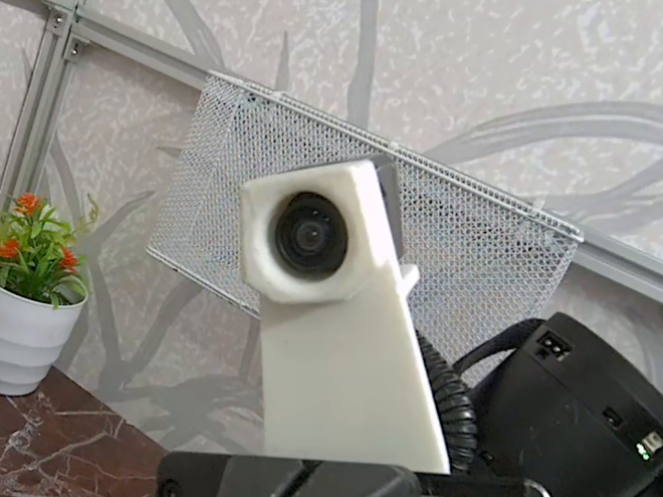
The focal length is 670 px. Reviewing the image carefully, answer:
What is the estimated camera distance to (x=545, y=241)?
64.4cm

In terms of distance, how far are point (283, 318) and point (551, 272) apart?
0.49m

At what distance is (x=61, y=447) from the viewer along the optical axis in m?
0.63

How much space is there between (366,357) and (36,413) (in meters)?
0.58

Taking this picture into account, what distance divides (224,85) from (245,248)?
1.740 ft

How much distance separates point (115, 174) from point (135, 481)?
351 millimetres

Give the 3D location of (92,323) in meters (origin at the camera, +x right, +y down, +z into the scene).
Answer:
(-0.304, 0.090, 0.815)

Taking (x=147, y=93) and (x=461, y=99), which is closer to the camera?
(x=461, y=99)

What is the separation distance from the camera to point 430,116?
710 millimetres

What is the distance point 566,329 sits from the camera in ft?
0.84

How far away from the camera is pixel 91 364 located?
81.6 cm

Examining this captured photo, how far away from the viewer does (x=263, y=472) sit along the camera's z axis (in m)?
0.16

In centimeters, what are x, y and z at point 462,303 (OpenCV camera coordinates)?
(11.0, 5.0, 66.2)

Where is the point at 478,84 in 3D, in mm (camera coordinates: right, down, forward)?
(126, -139, 699)

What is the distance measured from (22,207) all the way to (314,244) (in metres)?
0.54

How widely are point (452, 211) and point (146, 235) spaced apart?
350 millimetres

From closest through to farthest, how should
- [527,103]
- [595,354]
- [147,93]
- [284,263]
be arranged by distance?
[284,263], [595,354], [527,103], [147,93]

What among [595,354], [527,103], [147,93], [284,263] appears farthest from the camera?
[147,93]

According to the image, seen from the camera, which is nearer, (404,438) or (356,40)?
(404,438)

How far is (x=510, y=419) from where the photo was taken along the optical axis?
245 mm

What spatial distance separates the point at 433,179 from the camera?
66.7 centimetres

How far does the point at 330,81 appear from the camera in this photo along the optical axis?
73.2 centimetres
